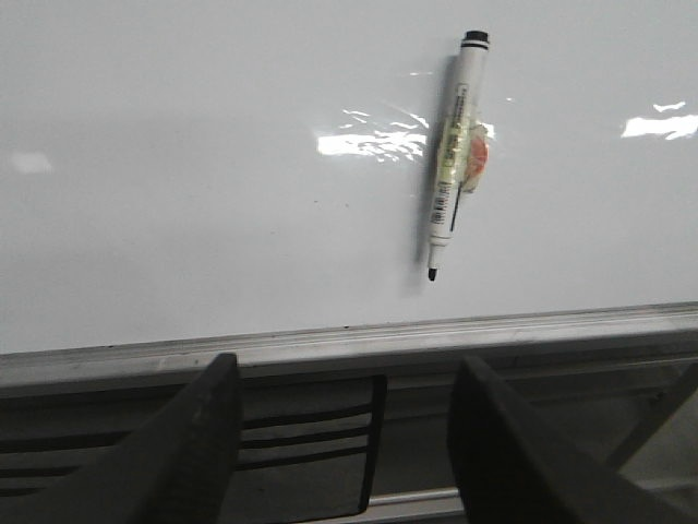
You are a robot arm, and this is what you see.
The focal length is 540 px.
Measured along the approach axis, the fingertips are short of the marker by 7.3 inches.
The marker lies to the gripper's right.
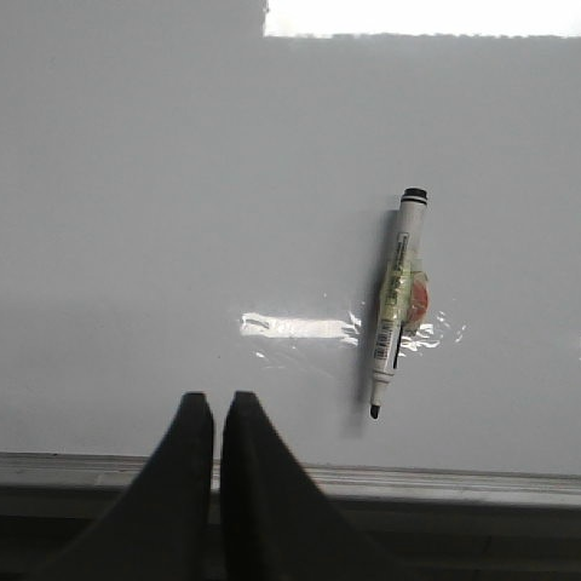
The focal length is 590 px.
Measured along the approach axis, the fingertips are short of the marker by 8.6 inches.
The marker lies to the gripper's right.
